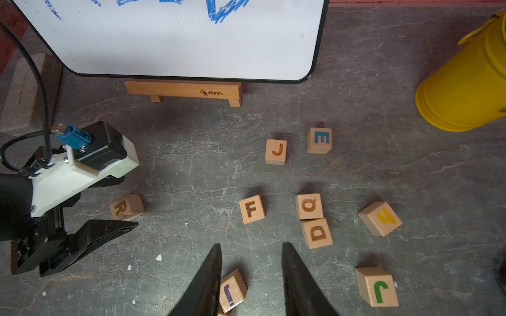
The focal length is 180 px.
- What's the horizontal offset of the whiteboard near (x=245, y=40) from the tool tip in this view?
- 9mm left
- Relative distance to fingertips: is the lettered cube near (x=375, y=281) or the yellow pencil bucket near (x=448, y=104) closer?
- the lettered cube
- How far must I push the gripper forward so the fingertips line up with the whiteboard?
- 203mm
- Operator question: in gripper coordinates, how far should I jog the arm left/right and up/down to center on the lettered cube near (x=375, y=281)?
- 143mm right; 126mm down
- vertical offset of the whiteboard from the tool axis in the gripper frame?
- 109mm up
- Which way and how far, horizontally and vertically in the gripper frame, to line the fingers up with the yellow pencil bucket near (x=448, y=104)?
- 261mm right; 38mm up
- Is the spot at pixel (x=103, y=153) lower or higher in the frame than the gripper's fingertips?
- higher
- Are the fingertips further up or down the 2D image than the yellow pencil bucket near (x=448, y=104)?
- down
